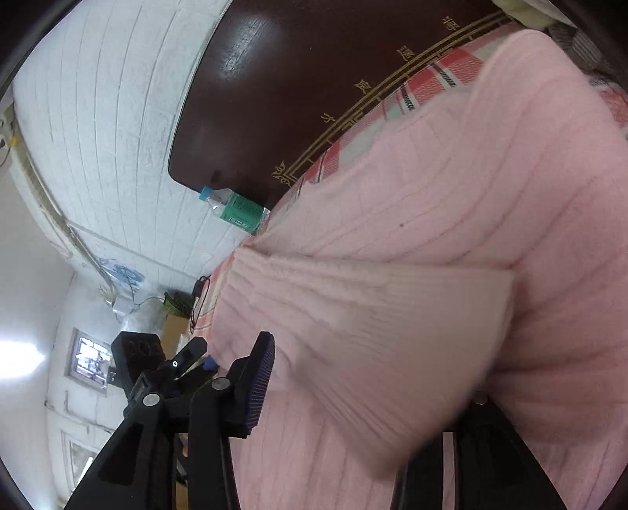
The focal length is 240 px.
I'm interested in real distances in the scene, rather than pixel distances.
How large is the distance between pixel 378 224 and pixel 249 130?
30.6cm

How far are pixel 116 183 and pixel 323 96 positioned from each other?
0.618m

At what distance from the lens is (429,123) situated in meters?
0.135

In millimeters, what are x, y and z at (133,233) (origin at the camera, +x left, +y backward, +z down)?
(702, -733, -158)

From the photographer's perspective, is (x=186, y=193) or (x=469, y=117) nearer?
(x=469, y=117)

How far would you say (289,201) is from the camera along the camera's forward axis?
14.91 inches

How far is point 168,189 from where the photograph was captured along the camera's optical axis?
50.7cm

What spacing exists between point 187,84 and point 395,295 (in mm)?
430

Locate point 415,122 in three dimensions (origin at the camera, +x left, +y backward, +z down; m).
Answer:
(-0.076, -0.149, -0.117)

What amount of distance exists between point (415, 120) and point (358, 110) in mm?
167

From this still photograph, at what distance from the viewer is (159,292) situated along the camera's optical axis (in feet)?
4.272

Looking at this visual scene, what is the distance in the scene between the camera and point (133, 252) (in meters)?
0.892

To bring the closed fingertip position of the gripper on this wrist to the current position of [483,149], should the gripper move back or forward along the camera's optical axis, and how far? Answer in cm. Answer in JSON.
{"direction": "back", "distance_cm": 4.5}

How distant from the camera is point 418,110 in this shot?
0.481 ft

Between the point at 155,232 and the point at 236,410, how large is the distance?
2.796 ft

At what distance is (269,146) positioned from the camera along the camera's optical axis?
36.1 centimetres

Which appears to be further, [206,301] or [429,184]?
[206,301]

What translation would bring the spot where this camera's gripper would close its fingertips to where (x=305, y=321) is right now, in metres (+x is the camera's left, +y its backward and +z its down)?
(0.008, -0.040, -0.003)

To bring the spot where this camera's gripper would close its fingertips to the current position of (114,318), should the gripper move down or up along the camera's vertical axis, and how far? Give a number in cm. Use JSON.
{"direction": "down", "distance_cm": 38.2}

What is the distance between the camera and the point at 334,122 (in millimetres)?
302

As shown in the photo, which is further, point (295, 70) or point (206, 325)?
point (206, 325)

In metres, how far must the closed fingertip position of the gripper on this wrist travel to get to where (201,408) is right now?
0.075

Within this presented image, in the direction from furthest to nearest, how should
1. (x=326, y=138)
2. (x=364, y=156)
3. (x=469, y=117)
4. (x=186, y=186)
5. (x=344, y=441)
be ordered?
1. (x=186, y=186)
2. (x=326, y=138)
3. (x=364, y=156)
4. (x=344, y=441)
5. (x=469, y=117)

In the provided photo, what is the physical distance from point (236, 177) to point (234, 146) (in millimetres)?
79

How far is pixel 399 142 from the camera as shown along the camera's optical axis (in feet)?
0.526

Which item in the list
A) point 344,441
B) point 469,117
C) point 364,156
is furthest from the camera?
point 364,156

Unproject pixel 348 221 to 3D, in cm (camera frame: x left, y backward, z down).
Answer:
(-2.6, -18.7, -4.2)
